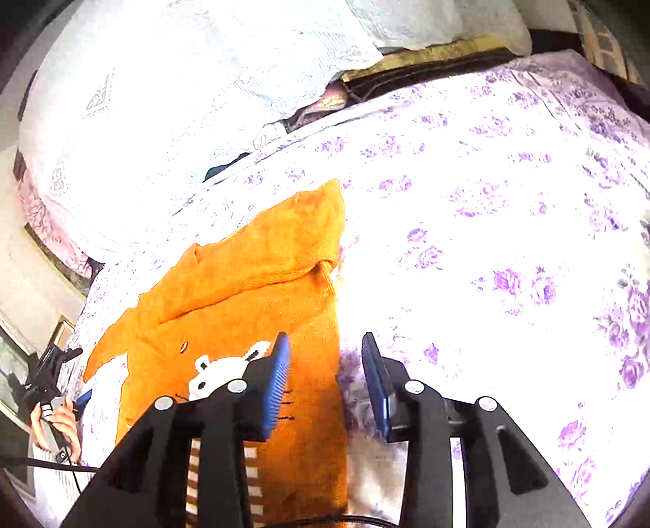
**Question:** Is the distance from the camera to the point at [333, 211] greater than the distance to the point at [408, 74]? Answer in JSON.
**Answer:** {"value": false}

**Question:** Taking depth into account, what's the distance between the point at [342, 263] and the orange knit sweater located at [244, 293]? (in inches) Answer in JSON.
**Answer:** {"value_in": 3.5}

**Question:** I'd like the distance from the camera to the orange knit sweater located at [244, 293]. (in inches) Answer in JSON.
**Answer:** {"value_in": 8.3}

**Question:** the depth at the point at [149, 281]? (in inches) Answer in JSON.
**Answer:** {"value_in": 16.3}

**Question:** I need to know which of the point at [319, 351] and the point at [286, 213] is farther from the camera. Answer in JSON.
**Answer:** {"value": "point at [286, 213]"}

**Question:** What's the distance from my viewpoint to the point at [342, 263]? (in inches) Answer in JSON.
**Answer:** {"value_in": 7.5}

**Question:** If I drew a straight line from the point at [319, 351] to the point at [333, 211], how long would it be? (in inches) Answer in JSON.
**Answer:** {"value_in": 5.6}

